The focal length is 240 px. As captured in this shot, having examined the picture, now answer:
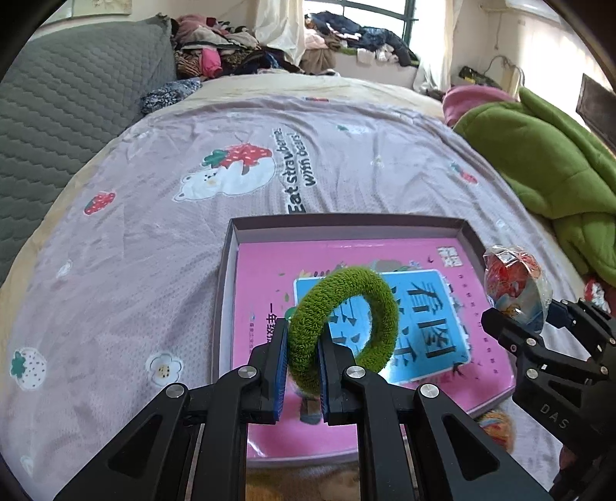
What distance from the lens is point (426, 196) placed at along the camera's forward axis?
1.091 ft

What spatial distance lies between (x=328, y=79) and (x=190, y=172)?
1.081 metres

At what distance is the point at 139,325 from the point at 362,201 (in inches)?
12.17

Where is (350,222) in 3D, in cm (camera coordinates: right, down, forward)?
(5.2, -4.6, 25.8)

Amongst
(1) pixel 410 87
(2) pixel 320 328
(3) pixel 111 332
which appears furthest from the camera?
(1) pixel 410 87

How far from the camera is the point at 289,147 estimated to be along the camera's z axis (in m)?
0.384

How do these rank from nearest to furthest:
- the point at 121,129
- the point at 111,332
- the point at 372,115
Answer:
the point at 111,332
the point at 372,115
the point at 121,129

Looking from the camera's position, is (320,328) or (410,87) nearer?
(320,328)

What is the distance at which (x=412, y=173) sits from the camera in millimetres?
365

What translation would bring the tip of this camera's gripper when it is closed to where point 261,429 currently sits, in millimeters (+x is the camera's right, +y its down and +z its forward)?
(-32, 91, 17)

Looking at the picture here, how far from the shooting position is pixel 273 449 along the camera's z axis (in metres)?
0.138

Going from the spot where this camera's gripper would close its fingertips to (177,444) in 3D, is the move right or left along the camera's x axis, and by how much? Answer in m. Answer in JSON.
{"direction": "left", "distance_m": 0.034}

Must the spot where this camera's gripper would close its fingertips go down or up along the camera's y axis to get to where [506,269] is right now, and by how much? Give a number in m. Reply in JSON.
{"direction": "up", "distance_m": 0.031}

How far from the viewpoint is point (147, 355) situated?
16.7cm

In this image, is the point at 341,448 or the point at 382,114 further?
the point at 382,114

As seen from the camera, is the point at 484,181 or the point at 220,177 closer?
the point at 220,177

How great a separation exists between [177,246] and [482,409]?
35.3cm

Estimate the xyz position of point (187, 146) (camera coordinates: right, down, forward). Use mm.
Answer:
(-229, -232, 386)

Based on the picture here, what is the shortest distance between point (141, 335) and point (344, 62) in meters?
2.717

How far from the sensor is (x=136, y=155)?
37.7cm

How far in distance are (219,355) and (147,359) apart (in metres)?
0.075

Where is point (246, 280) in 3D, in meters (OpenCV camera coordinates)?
(-0.056, 0.016, 0.227)

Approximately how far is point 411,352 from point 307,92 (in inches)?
36.38

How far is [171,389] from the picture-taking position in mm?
61

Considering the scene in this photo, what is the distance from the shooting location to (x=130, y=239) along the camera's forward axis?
246mm

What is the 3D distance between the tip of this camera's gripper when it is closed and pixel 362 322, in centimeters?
9.5

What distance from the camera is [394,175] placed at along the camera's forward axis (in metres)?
0.356
